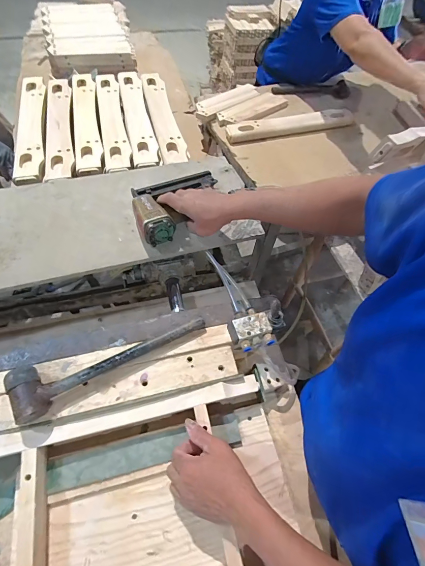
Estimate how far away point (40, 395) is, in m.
0.49
